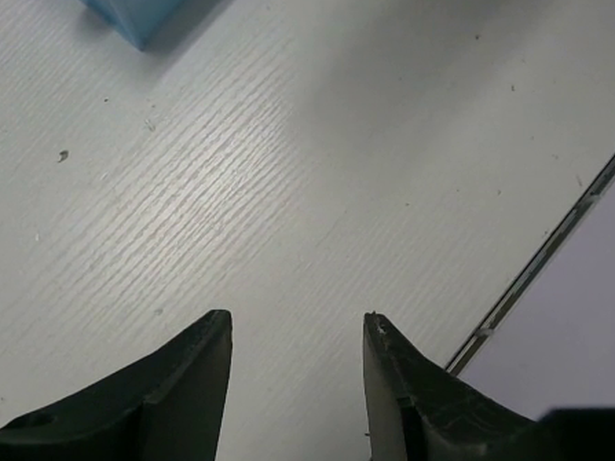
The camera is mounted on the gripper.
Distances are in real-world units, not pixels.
Distance (the spot at column 183, row 395, the spot at column 253, row 229): 18.7cm
closest to lens, the spot at column 420, row 412 or the spot at column 208, row 121: the spot at column 420, row 412
the spot at column 183, row 395 observed depth: 10.2cm
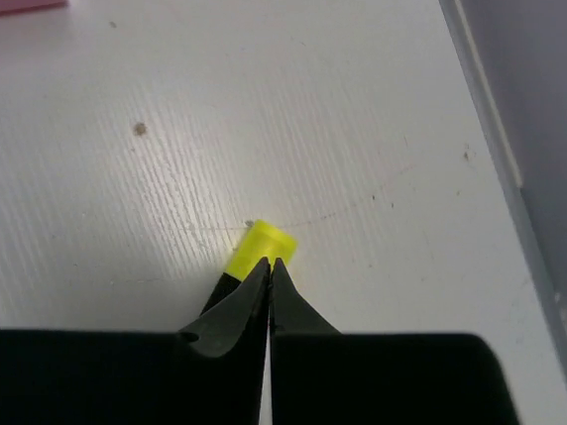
Distance (the spot at column 35, row 263, the spot at column 487, row 102): 29.7cm
closest to lens, the spot at column 32, row 129 or the spot at column 511, row 309: the spot at column 32, row 129
the spot at column 35, row 263 observed depth: 17.4cm
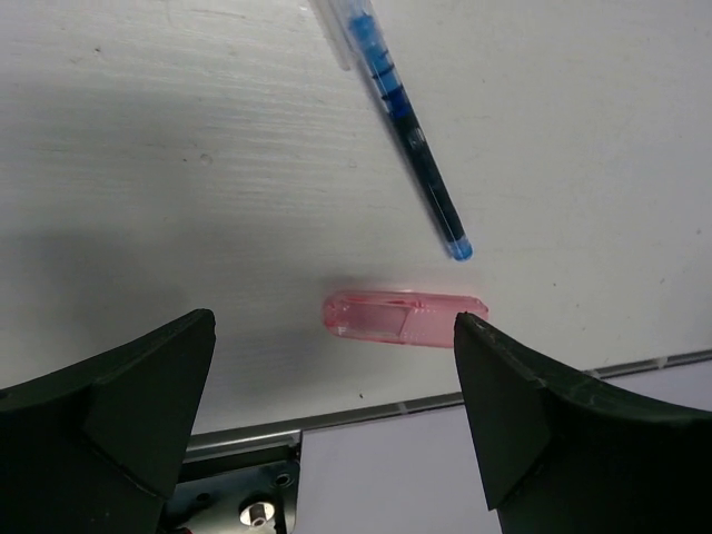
Distance (the spot at column 561, row 328, the spot at column 554, row 272): 4.6cm
closest to lens, the spot at column 384, row 33 or the spot at column 375, row 379: the spot at column 384, row 33
the spot at column 221, row 457 observed depth: 22.2cm
